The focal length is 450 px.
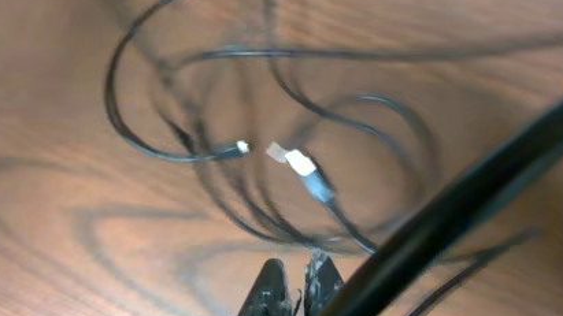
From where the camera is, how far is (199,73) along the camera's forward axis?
0.411 metres

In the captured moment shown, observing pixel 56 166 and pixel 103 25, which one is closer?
pixel 56 166

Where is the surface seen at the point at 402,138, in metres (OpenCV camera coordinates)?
(0.104, -0.017, 0.382)

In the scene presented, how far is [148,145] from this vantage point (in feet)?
1.274

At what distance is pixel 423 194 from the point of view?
1.194 ft

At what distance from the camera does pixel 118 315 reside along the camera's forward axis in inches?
13.49

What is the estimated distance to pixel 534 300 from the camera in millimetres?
333

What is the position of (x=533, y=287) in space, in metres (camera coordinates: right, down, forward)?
(0.191, 0.098, 0.336)

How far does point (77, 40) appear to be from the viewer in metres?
0.429

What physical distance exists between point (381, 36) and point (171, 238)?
0.864 ft

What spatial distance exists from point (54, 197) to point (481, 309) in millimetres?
352

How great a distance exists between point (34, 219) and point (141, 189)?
91 millimetres

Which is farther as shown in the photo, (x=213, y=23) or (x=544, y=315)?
(x=213, y=23)

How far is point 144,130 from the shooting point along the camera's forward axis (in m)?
0.394

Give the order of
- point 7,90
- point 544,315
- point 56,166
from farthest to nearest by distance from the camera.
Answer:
point 7,90, point 56,166, point 544,315

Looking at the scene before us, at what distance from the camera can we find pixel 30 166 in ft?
1.268

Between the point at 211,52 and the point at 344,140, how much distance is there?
5.95 inches

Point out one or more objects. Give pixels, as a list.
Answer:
- thick arm cable (510, 153)
